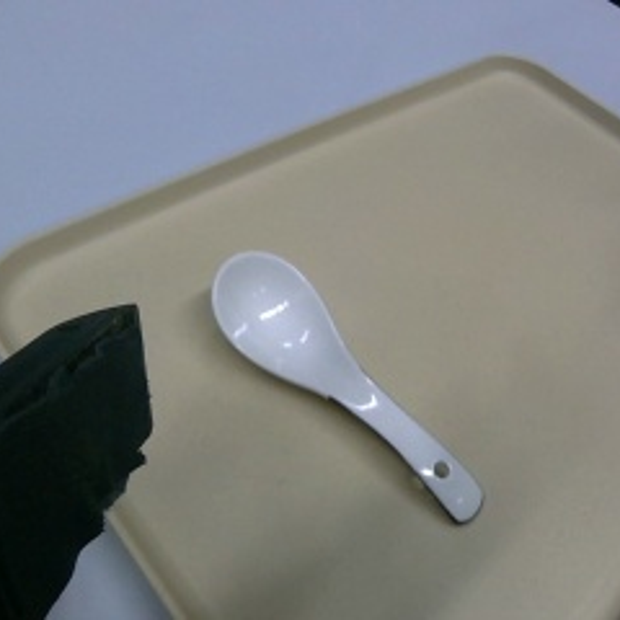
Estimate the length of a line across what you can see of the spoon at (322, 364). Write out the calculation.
Actual span ≈ 13.8 cm
Opposite edges: (222, 265), (473, 515)
Span in the image = sqrt((473 - 222)^2 + (515 - 265)^2) = 354 px
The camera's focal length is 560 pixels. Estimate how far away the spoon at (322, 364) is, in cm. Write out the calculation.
Depth = focal length * actual span / span in the image = 560 * 13.8 / 354 = 21.8 cm
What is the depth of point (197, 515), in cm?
19.3
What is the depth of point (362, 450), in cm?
21.8
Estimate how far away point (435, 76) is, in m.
0.37
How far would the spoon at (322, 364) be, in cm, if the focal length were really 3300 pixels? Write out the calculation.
Depth = focal length * actual span / span in the image = 3300 * 13.8 / 354 = 128.6 cm
